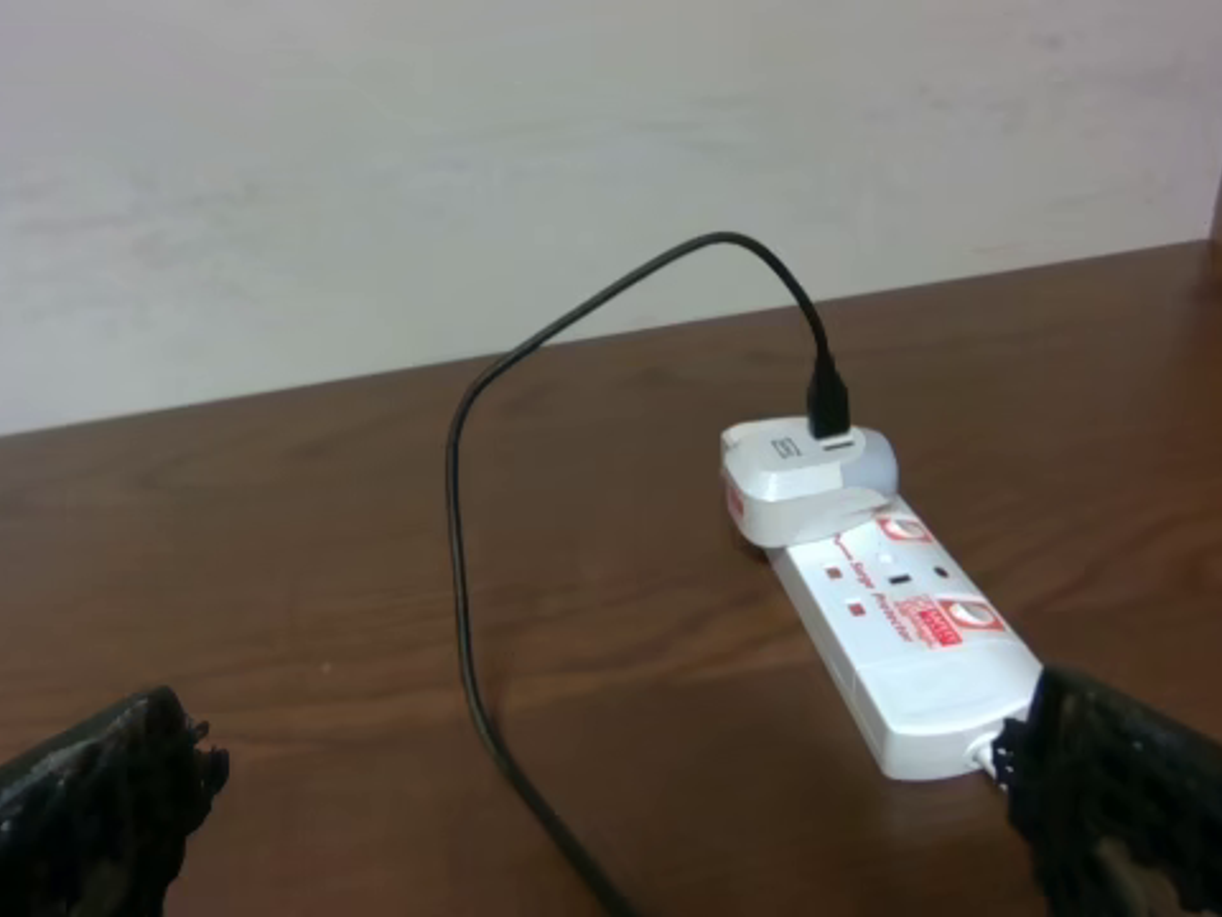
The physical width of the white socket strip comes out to 6.3 cm.
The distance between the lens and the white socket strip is 28.0 cm.
